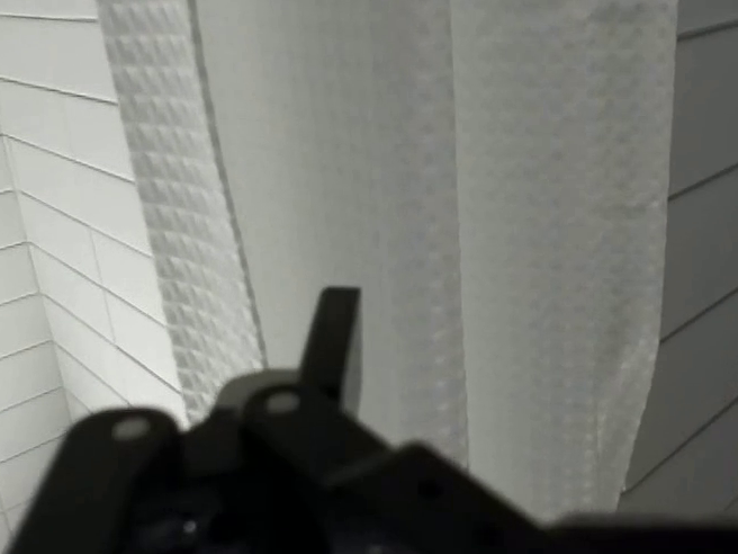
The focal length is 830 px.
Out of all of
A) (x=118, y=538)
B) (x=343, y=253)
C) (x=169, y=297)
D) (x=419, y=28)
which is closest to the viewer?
(x=118, y=538)

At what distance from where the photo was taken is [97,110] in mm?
836

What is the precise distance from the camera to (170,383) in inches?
35.53

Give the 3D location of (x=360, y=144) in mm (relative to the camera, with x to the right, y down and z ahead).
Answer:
(-2, -39, 244)

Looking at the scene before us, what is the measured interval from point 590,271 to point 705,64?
0.442ft

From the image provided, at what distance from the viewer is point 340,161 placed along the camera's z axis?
0.249 metres

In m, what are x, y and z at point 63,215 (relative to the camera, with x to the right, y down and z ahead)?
(-0.361, -0.074, 1.013)

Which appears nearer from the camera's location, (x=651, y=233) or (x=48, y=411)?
(x=651, y=233)

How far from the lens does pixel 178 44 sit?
24.3cm

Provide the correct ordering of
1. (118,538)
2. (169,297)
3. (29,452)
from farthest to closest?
(29,452), (169,297), (118,538)

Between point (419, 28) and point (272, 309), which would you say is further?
point (272, 309)

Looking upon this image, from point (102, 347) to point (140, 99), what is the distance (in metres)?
0.833

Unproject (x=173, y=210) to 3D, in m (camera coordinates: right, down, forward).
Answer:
(-0.064, -0.022, 0.278)

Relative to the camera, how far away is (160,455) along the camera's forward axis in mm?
104

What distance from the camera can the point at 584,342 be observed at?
1.084 feet

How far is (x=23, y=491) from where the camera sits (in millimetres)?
1241

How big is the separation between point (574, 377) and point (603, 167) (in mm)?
88

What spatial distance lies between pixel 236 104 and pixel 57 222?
852mm

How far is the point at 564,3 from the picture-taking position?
0.286 m

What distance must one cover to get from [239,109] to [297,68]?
24mm

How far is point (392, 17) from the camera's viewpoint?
0.749ft

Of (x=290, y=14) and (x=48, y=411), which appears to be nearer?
(x=290, y=14)

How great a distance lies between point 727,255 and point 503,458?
0.576 ft
